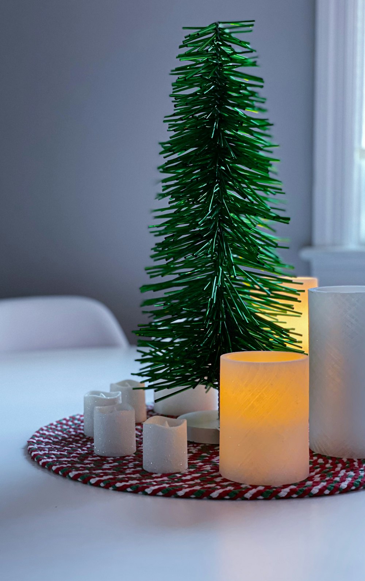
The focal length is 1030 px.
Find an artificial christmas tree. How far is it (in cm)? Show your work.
Position in the image: (215, 221)
Edges: (209, 387), (223, 24)
Size in the image = √((223 - 209)² + (387 - 24)²) = 363 px
Real size ≈ 33.0 cm
Distance from the camera = focal length · real size / size in the image = 1030 · 33.0 / 363 = 93.6 cm
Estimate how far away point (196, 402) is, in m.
1.06
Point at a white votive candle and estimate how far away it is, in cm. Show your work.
Position in the image: (165, 445)
Edges: (163, 417), (166, 473)
Size in the image = √((166 - 163)² + (473 - 417)²) = 56 px
Real size ≈ 4.7 cm
Distance from the camera = focal length · real size / size in the image = 1030 · 4.7 / 56 = 86.4 cm
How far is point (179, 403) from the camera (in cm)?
106.6
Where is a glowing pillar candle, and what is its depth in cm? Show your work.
Position in the image: (264, 417)
Edges: (264, 351), (265, 484)
Size in the image = √((265 - 264)² + (484 - 351)²) = 133 px
Real size ≈ 10.8 cm
Distance from the camera = focal length · real size / size in the image = 1030 · 10.8 / 133 = 83.6 cm
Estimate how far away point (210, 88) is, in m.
0.92
